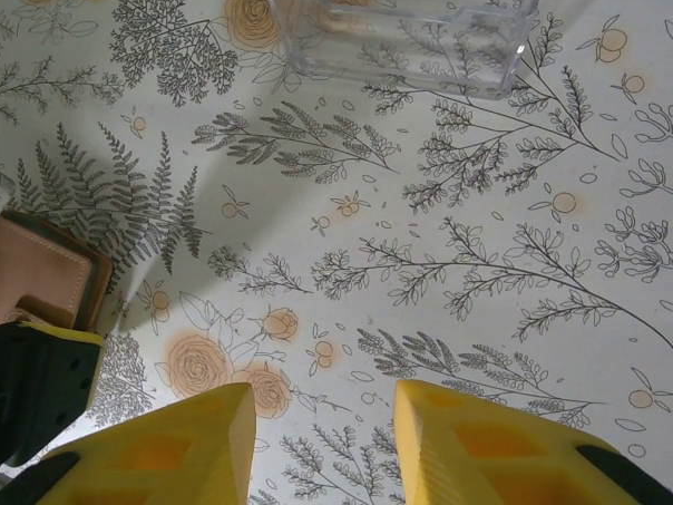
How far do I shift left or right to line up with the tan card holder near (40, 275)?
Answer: 15.1 cm left.
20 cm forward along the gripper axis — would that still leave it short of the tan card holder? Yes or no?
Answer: No.
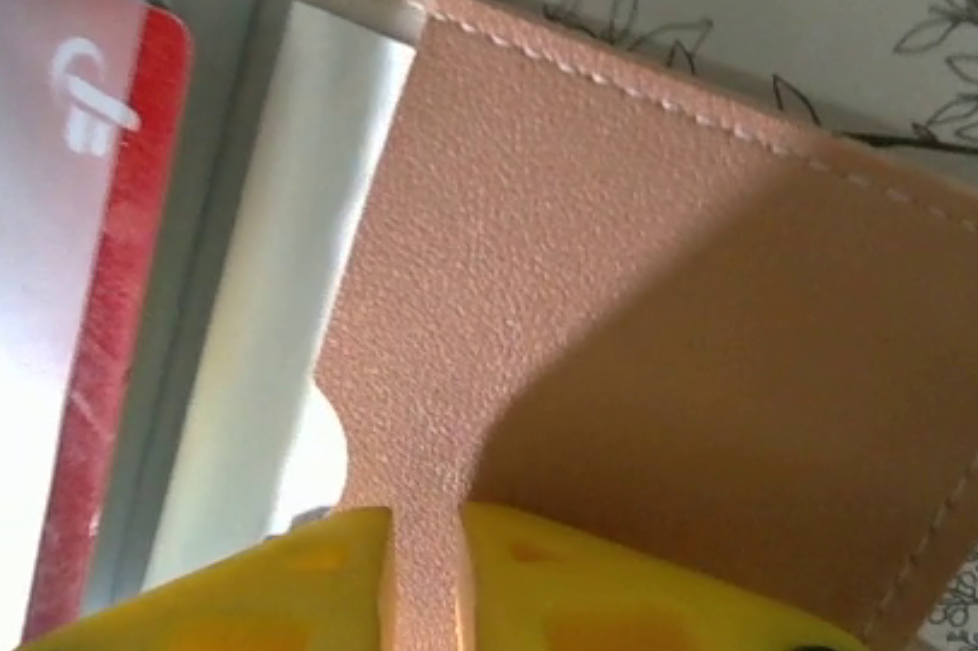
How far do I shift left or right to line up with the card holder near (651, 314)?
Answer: 2.1 cm right.
